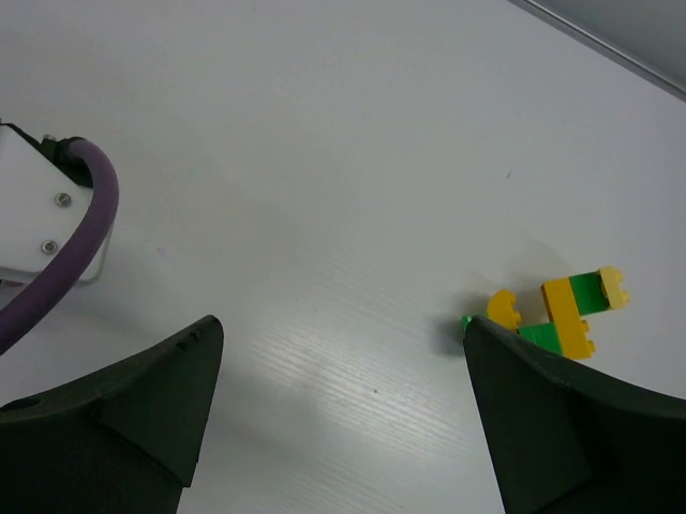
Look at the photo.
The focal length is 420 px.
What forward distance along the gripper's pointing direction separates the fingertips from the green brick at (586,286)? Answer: About 117 mm.
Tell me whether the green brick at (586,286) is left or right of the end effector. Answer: Should be right.
